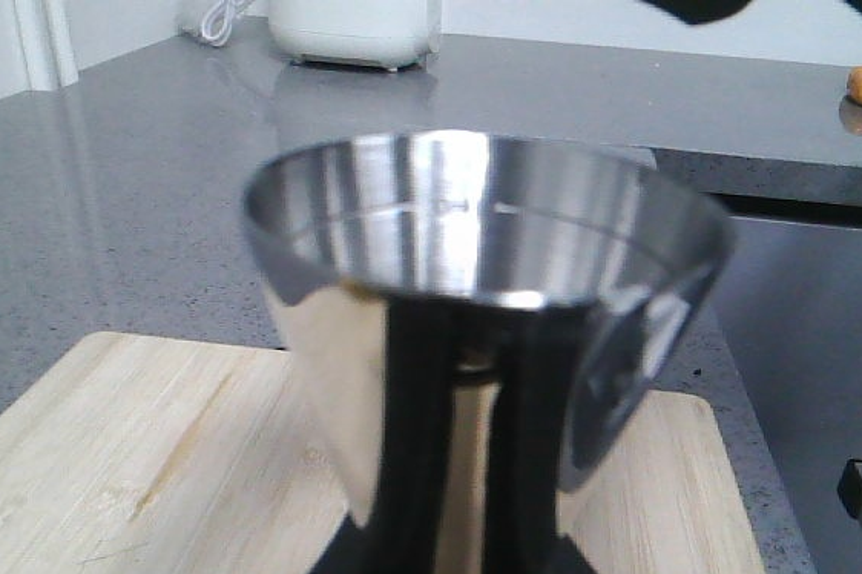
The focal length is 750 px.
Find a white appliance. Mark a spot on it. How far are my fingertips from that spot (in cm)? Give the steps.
Where the fingertips would meet: pixel (450, 552), depth ≈ 11.6 cm
White appliance: pixel (353, 31), depth ≈ 91.2 cm
Forward = object depth - fingertip depth = 91.2 - 11.6 = 79.6 cm
Right of the fingertips ≈ -11.9 cm
Down from the fingertips ≈ -40.0 cm
Straight-line distance = √(forward² + right² + down²) = √(79.6² + (-11.9)² + (-40.0)²) = 89.9 cm
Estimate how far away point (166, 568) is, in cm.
23.2
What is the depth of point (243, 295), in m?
0.43
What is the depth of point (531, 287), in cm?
13.1
